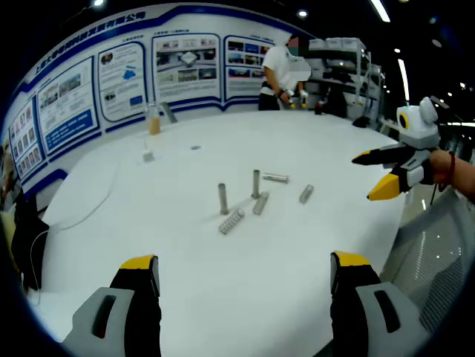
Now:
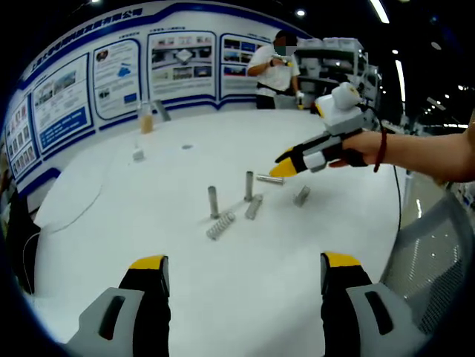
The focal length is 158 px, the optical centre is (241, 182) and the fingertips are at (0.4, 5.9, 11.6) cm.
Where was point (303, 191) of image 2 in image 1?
[306, 189]
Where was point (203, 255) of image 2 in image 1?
[214, 249]
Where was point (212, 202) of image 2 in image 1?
[222, 198]
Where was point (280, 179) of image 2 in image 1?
[284, 178]
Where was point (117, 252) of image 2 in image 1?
[127, 248]
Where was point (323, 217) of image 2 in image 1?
[327, 213]
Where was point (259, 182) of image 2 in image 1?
[265, 180]
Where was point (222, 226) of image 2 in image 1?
[232, 222]
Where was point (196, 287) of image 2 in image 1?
[206, 280]
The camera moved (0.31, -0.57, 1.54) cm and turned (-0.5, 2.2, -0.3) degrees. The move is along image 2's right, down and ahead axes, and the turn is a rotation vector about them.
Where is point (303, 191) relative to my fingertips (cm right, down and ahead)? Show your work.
In image 1: (306, 189)
Lens distortion: small
Without the rotation = (306, 189) rotated by (0.5, -2.2, 0.3) degrees = (299, 188)
Shift in x = 299 - 303 = -4 px, too small to triangulate
Depth ≈ 29.6 cm
Right of the camera ≈ 12.2 cm
Down from the camera ≈ 1.8 cm
From the fingertips = (right, down, depth) - fingertips = (12.2, 1.8, 29.6) - (0.4, 5.9, 11.6) = (11.8, -4.1, 18.0) cm
Between the fingers? no
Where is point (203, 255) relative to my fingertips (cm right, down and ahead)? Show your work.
In image 1: (214, 249)
Lens distortion: small
Without the rotation = (214, 249) rotated by (0.5, -2.2, 0.3) degrees = (207, 248)
Shift in y = 248 - 255 = -7 px, too small to triangulate
Depth ≈ 19.4 cm
Right of the camera ≈ -5.1 cm
Down from the camera ≈ 9.9 cm
From the fingertips = (right, down, depth) - fingertips = (-5.1, 9.9, 19.4) - (0.4, 5.9, 11.6) = (-5.5, 4.0, 7.8) cm
Between the fingers? no
